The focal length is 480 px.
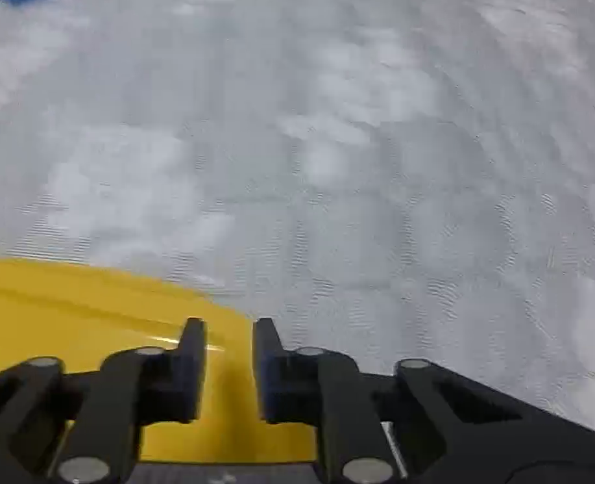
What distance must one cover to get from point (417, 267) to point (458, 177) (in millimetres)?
82

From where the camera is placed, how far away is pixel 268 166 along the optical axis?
335 mm

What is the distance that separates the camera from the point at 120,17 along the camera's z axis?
1.616 ft

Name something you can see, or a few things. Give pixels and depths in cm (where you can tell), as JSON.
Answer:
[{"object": "yellow container", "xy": [43, 331]}, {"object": "bed", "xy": [420, 104], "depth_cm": 37.0}]

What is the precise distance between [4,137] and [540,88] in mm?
487

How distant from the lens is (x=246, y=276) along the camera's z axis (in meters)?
0.28

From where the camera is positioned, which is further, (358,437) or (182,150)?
(182,150)

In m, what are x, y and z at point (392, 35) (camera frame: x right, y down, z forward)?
(0.097, -0.196, 0.432)

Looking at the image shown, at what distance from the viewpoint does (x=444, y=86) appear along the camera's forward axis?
38.3cm

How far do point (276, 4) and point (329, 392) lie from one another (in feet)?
1.60

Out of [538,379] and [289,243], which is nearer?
[538,379]

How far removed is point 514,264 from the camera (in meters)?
0.28

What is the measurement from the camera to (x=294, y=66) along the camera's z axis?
1.333 ft

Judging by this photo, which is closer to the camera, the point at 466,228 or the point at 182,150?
the point at 466,228

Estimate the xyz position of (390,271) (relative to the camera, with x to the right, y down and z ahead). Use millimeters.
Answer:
(55, 18, 282)

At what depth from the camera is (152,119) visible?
14.77 inches

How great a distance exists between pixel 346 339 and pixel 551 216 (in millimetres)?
167

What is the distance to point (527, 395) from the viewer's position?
230mm
